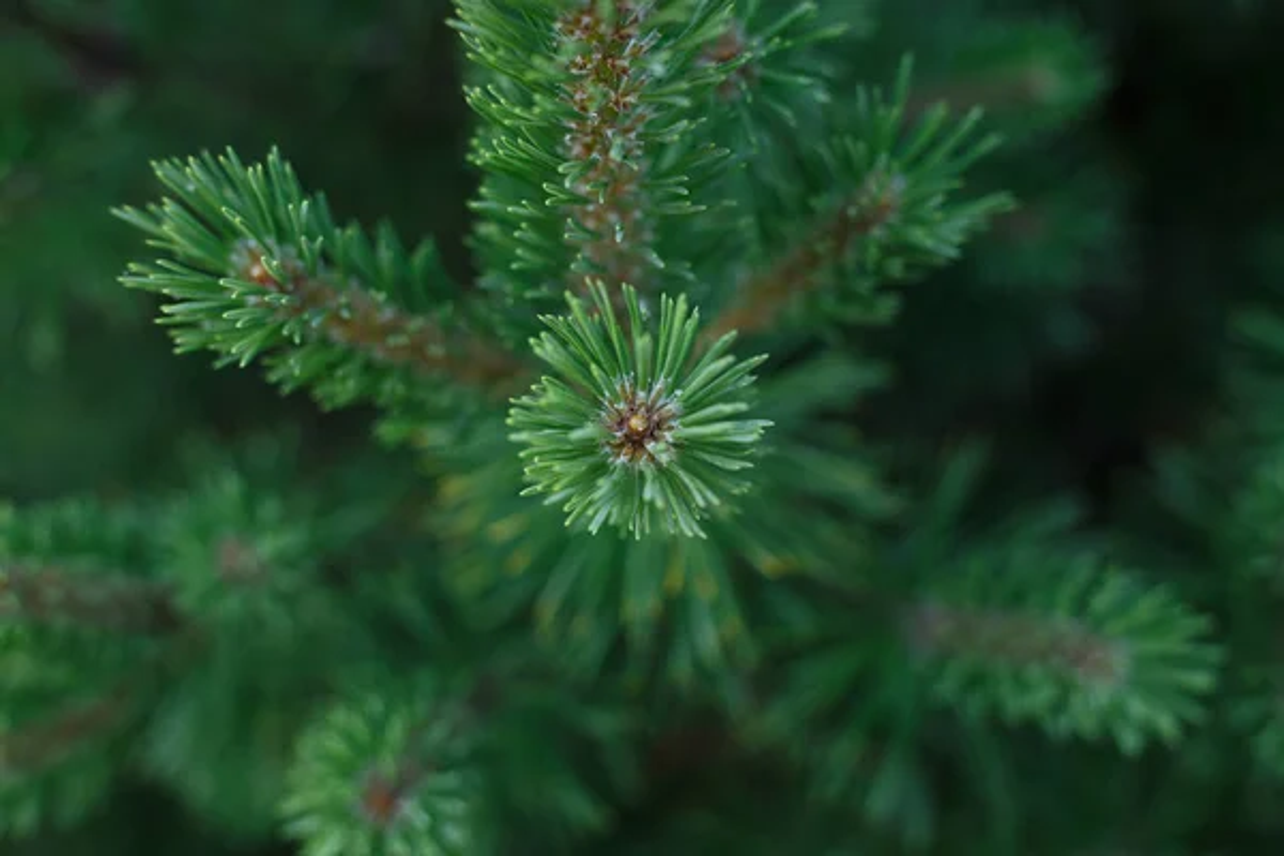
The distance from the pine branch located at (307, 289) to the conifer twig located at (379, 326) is 2.7 centimeters.
